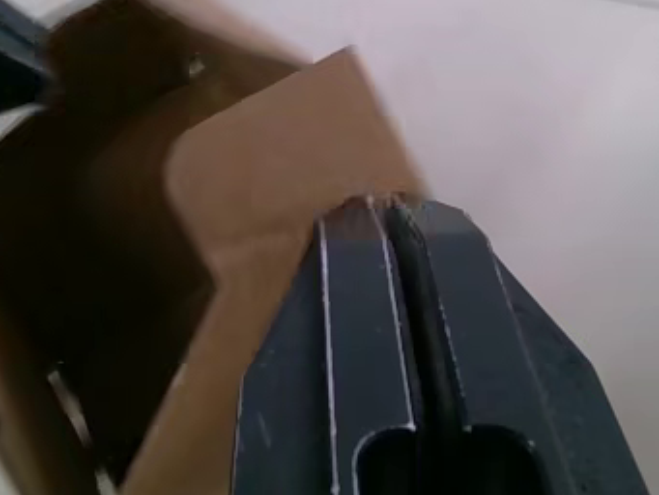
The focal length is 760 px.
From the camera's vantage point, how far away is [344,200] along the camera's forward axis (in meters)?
0.095

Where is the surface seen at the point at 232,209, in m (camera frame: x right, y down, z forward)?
(-0.013, -0.005, 0.098)

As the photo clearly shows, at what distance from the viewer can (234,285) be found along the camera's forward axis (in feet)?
0.324

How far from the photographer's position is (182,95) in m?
0.166

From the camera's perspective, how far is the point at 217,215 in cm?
9.7

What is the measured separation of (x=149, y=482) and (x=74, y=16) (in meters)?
0.104

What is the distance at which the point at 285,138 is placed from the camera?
0.100 metres

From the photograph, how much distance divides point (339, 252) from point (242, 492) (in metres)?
0.028

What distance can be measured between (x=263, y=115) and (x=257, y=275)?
21 mm

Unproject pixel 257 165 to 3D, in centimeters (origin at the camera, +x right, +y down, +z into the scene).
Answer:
(-1.0, -1.1, 9.8)

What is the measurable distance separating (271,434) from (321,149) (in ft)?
0.160

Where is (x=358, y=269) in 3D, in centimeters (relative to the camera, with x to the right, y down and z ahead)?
(0.3, 0.2, 7.4)

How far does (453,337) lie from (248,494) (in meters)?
0.021

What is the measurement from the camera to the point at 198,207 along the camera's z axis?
0.097 metres

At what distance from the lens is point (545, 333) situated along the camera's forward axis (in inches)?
2.75

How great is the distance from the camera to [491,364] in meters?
0.064

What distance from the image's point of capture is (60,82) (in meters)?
0.158

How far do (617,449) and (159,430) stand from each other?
5.7cm
